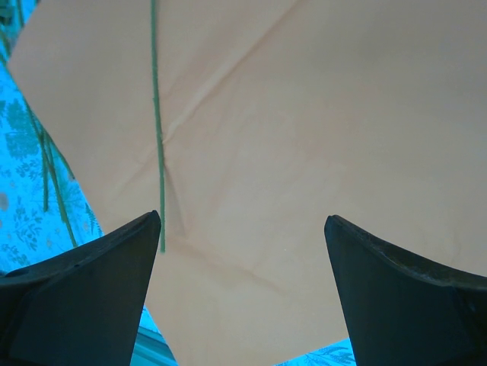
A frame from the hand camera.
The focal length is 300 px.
**Question:** Can you see if the thin green stem at (163, 190) is left of the fingertips?
**Answer:** Yes.

**Question:** Which way is the paper at (312, 110), left or right of the gripper jaws?
**Answer:** right

**Question:** How much more must the gripper move forward for its fingers to be level with the paper at (312, 110)? Give it in cm. Leave out the unit.
**Answer:** 14.6

**Question:** How far should the end effector advance along its axis to be level with the thin green stem at (163, 190)? Give it in cm. Leave out the unit.
**Answer:** 15.0

